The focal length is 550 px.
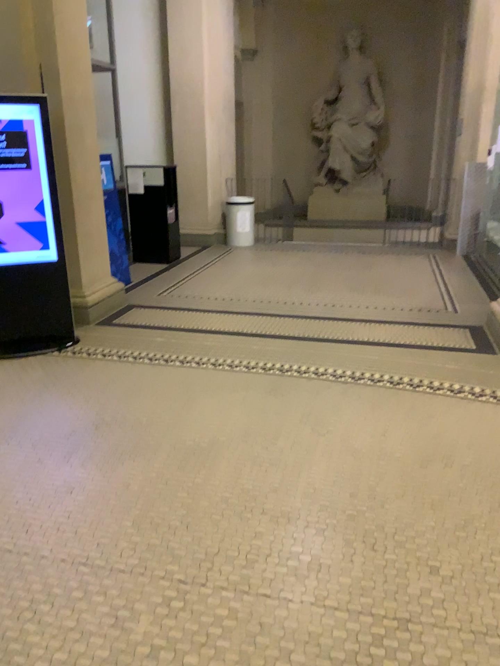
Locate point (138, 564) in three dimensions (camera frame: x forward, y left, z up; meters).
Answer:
(2.05, 0.41, -0.89)

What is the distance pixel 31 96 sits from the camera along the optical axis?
4.25m

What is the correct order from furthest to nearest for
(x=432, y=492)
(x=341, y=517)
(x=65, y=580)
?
(x=432, y=492) > (x=341, y=517) > (x=65, y=580)

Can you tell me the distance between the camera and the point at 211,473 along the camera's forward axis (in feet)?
8.63

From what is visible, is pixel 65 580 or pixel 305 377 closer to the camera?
pixel 65 580

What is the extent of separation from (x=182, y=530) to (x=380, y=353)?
236 centimetres

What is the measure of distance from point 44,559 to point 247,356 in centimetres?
221

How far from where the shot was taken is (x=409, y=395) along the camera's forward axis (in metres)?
3.47

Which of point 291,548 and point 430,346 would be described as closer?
point 291,548

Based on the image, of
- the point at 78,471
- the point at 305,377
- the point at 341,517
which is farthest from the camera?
the point at 305,377

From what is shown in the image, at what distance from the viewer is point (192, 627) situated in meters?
1.79

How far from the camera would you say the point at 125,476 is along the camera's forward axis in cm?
262

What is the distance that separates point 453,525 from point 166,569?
116 centimetres

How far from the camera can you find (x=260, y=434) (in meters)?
2.99

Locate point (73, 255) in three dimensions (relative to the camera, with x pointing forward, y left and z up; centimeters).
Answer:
(445, 142, 57)

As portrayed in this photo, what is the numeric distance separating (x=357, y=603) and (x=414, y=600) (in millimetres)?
198

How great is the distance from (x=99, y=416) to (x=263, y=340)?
1.58 m

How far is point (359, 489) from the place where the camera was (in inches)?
98.6

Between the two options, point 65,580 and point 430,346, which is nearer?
point 65,580

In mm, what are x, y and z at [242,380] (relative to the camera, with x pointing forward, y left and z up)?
(3674, 45, -360)

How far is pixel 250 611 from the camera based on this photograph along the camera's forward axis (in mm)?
1848

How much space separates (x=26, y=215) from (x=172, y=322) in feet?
4.72

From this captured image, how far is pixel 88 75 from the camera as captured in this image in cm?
464
